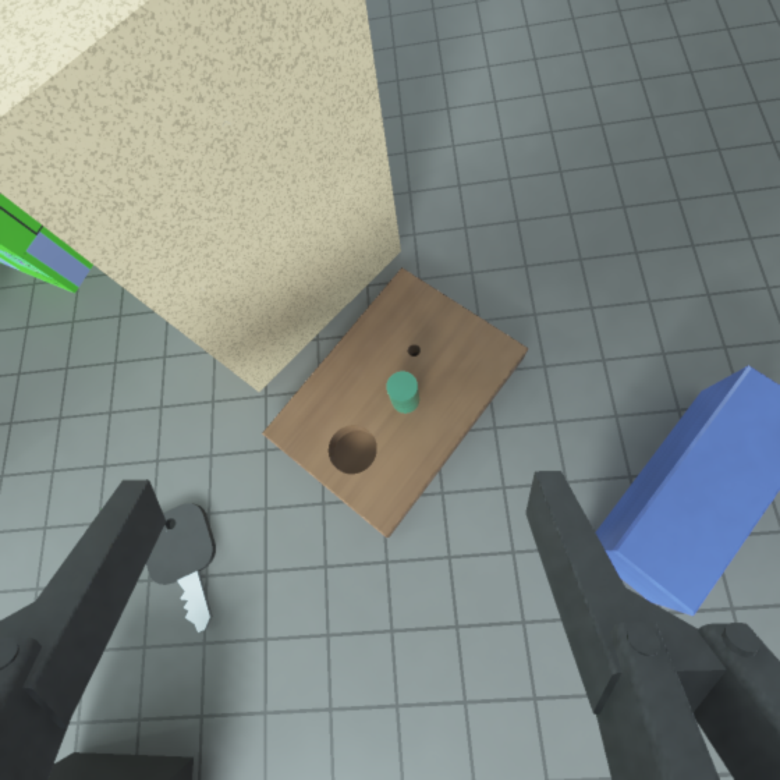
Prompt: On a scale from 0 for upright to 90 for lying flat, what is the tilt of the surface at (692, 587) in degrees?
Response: 90

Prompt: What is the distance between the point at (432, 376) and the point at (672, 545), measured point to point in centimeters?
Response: 8.6

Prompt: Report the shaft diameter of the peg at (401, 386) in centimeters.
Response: 1.0

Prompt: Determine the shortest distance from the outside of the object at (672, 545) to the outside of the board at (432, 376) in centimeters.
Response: 5.2

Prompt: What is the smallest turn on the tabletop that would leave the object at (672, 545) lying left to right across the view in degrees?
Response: 49

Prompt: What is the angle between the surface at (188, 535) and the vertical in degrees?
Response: 90

